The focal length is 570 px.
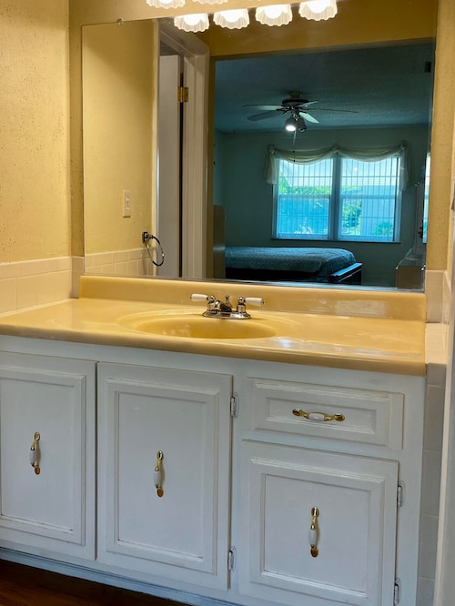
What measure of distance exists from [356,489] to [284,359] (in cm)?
34

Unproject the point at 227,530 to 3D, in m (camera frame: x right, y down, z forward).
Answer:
(0.00, 0.58, 1.49)

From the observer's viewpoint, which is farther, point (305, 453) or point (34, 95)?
point (34, 95)

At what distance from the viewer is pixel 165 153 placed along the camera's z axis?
2018 millimetres

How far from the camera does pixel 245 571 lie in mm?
1493

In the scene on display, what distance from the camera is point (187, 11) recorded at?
188 cm

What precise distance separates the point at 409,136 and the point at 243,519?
47.1 inches

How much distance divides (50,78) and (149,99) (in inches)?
13.9

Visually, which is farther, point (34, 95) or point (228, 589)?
point (34, 95)

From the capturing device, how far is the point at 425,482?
1.33 meters

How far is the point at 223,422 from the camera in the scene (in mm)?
1465

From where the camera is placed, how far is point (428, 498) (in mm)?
1337

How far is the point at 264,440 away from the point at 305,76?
1.13 metres

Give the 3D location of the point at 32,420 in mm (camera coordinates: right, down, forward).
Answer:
(-561, 338, 1651)

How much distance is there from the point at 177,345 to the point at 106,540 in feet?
1.98

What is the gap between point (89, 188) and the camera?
209cm

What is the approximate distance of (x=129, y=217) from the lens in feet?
6.83

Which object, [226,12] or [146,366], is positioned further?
[226,12]

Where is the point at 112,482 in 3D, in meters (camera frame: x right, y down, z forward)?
(-0.32, 0.49, 1.59)

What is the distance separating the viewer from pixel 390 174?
1763mm

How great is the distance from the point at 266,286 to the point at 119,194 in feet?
2.13
